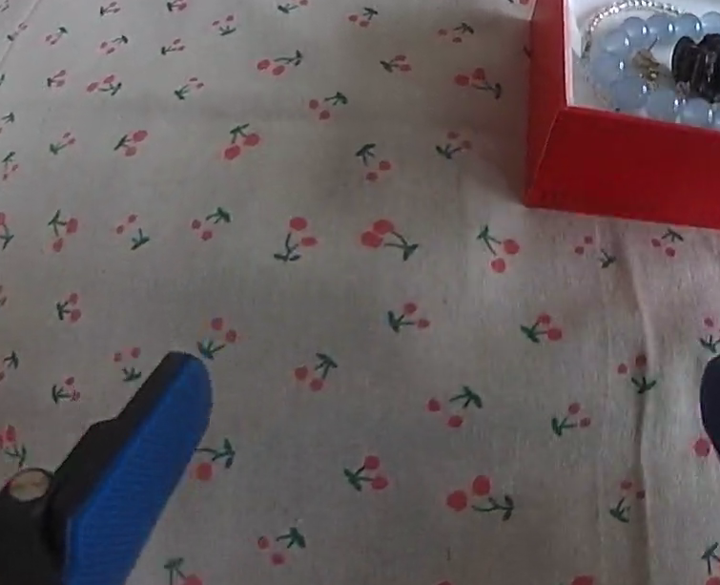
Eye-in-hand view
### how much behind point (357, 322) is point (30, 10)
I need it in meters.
approximately 0.083 m

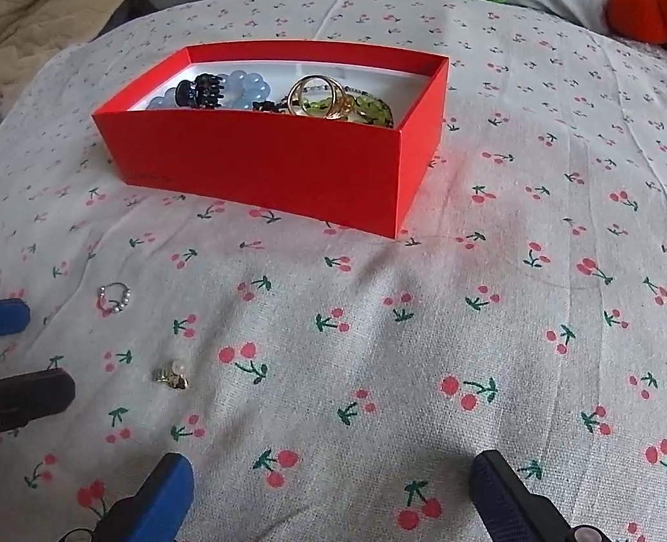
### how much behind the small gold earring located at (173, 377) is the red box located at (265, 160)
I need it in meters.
approximately 0.039 m

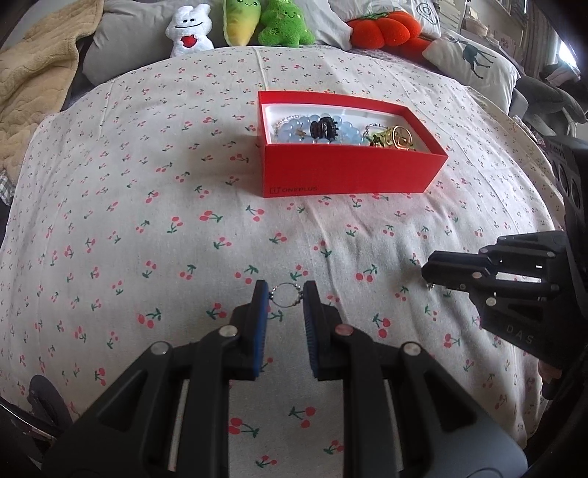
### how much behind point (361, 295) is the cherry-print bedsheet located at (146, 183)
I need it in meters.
approximately 0.042 m

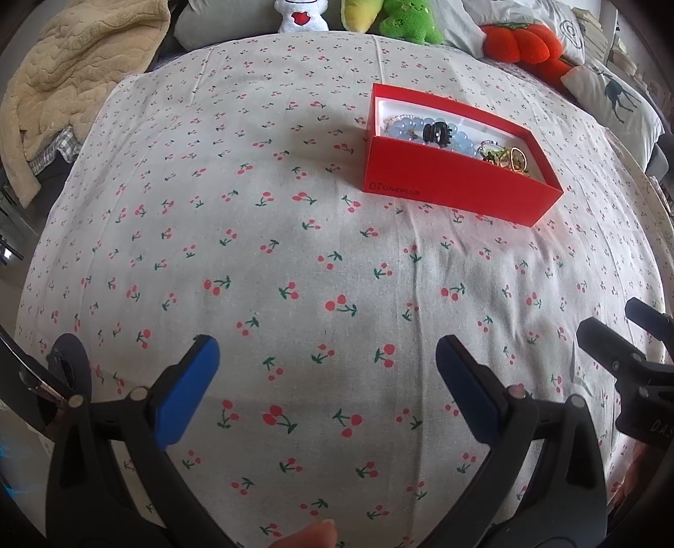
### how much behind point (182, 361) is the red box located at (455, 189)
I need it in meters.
approximately 0.100 m

